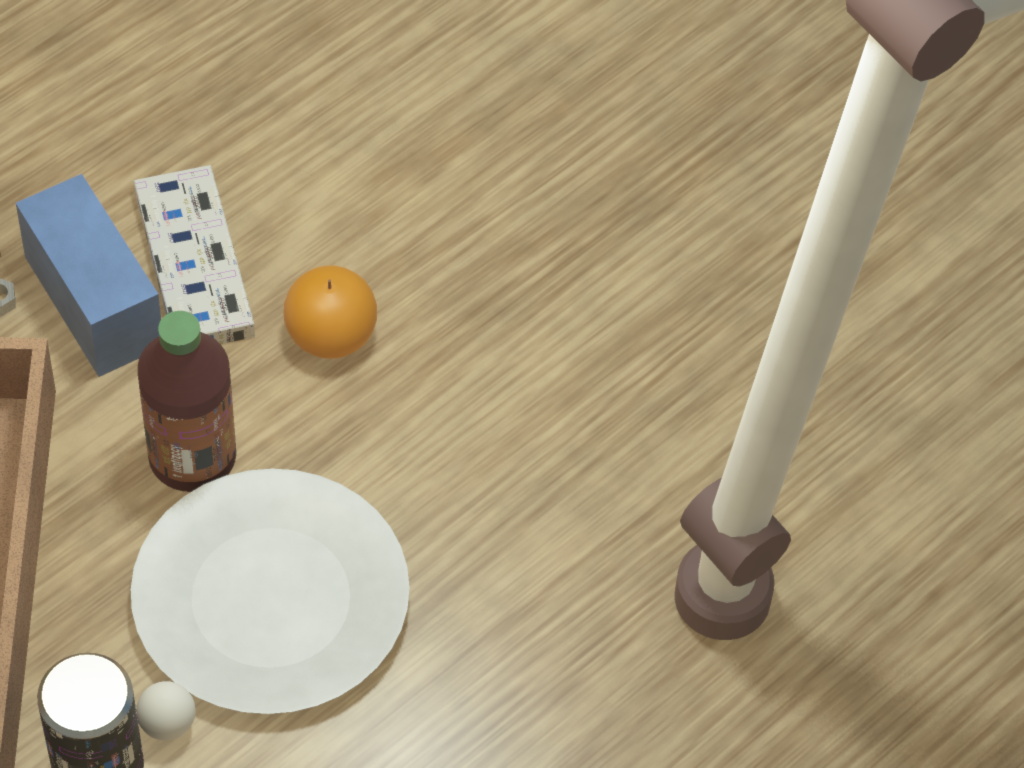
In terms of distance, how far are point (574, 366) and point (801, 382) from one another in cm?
40.3

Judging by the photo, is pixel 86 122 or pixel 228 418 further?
pixel 86 122

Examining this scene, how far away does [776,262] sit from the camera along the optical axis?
8.210 ft

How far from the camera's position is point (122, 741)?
2.158m

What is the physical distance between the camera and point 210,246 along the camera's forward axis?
2467mm

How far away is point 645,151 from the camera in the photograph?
8.390 feet

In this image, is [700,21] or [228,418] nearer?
[228,418]

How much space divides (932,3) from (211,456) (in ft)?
2.549

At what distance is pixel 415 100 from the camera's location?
8.456ft

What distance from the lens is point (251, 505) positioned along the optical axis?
235.3 cm

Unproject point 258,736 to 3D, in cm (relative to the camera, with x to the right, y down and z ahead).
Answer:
(-18.5, 25.7, 226.2)

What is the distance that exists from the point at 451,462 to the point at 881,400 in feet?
1.126

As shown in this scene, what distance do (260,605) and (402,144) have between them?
0.444 m

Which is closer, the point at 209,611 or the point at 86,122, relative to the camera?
the point at 209,611

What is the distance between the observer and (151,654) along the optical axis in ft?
7.465

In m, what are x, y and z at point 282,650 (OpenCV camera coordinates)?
(-0.170, 0.197, 2.296)

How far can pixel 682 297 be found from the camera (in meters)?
2.481
